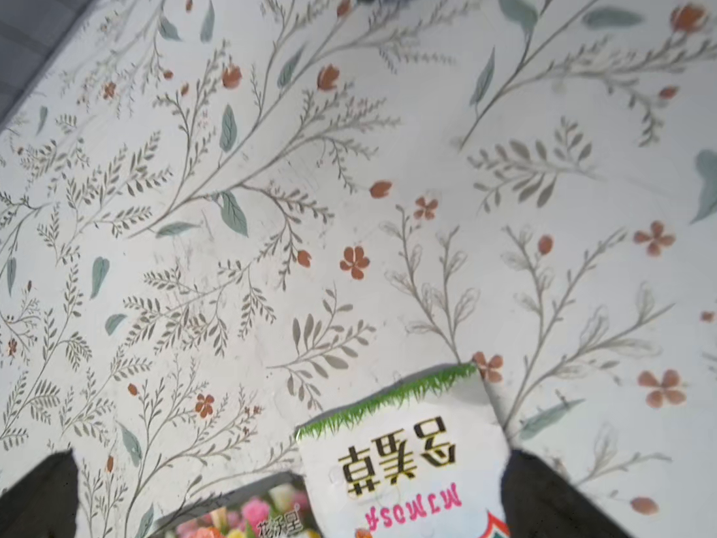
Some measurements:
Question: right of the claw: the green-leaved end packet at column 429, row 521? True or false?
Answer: True.

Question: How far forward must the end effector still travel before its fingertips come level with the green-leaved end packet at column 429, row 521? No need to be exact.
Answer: 6 centimetres.

